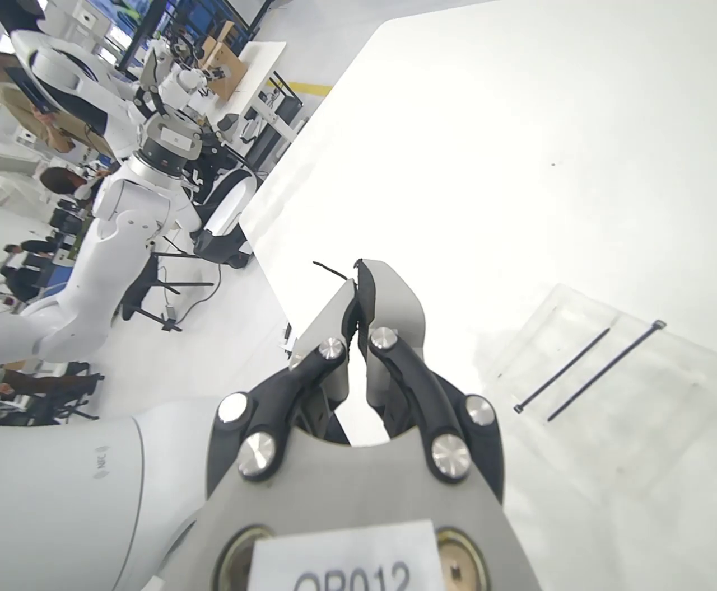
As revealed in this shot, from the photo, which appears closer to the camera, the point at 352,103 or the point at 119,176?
the point at 119,176

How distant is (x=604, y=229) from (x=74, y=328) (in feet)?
2.675

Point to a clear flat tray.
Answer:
(604, 359)

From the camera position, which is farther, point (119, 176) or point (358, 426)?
point (119, 176)

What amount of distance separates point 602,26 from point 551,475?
45.0 cm

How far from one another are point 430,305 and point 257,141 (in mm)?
2836

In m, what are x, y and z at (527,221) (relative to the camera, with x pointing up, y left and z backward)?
(0.062, -0.165, -0.254)

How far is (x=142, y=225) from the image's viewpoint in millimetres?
426

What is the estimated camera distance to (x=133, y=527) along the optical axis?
29.5cm

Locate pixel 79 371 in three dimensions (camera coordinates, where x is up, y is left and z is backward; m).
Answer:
(-1.163, 3.717, -3.204)

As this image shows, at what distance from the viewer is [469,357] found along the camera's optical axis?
0.242 meters

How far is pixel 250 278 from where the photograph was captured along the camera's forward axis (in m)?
1.899

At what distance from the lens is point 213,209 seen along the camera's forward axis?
1.830 m

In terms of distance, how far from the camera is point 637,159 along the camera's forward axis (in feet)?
0.716

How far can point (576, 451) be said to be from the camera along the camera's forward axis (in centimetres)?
18.1

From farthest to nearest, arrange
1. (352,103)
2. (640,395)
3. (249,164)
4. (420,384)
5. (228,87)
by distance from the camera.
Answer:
(249,164) → (228,87) → (352,103) → (640,395) → (420,384)

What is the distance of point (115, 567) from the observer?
27.9 cm

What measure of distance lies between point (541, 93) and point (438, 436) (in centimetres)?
38.8
